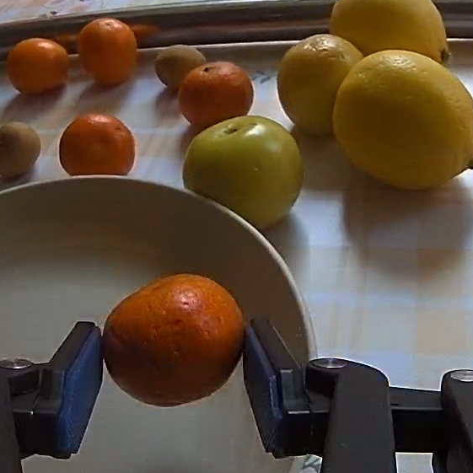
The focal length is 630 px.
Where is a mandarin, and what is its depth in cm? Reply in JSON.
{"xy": [174, 339], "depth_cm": 12.7}
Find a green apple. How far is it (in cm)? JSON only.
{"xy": [242, 171], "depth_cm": 23.9}
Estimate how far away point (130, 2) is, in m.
0.48
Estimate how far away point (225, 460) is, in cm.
17.8
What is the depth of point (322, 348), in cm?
20.8
